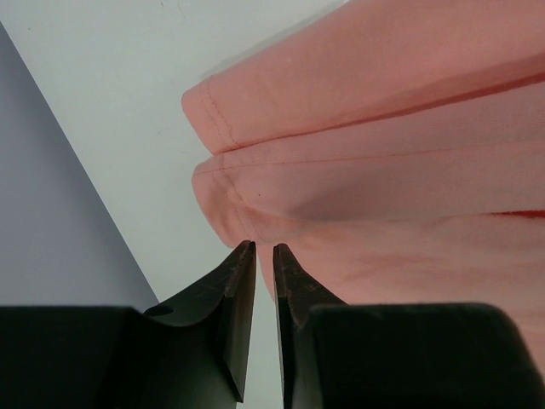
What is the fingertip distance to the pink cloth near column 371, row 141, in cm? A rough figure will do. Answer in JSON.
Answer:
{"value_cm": 6}
